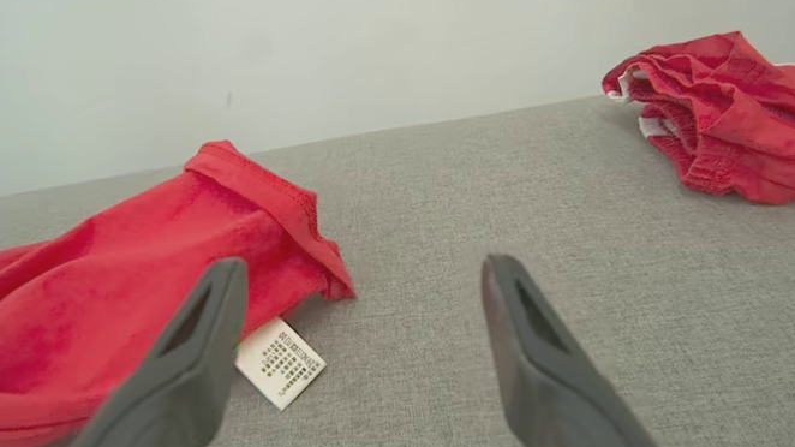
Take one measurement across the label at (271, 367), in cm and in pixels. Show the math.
Actual size ≈ 2.7 cm
Opposite edges: (253, 386), (301, 338)
Apparent size = sqrt((301 - 253)^2 + (386 - 338)^2) = 68 px
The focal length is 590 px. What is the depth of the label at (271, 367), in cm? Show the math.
Depth = focal length * actual size / apparent size = 590 * 2.7 / 68 = 23.4 cm
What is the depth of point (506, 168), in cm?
36.4
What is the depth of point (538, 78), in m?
0.62
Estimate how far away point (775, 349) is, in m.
0.22
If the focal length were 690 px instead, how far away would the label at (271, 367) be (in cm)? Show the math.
Depth = focal length * actual size / apparent size = 690 * 2.7 / 68 = 27.4 cm
